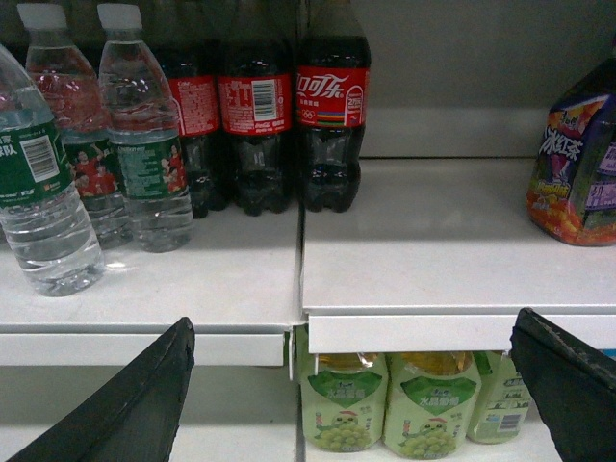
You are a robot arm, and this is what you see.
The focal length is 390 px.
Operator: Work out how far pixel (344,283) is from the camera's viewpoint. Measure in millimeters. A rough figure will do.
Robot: 340 mm.
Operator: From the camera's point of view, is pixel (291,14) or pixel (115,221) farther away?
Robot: Pixel (291,14).
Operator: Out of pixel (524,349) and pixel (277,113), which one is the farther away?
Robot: Pixel (277,113).
